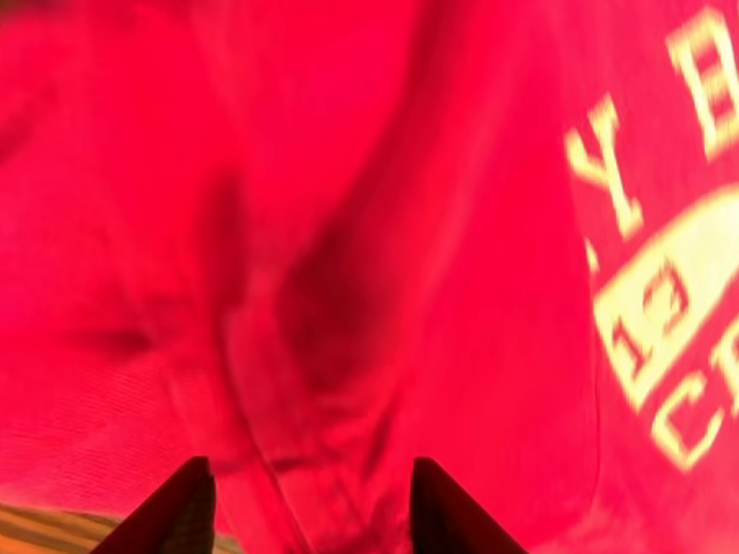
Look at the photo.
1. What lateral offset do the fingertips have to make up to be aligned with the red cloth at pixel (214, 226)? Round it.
From here, 2 centimeters to the left.
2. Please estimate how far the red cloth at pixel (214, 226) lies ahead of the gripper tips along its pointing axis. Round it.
About 4 centimeters along the axis.
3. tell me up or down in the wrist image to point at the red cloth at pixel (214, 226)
Up in the wrist-cam view.
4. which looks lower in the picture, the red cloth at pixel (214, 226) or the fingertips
The fingertips are lower in the picture.
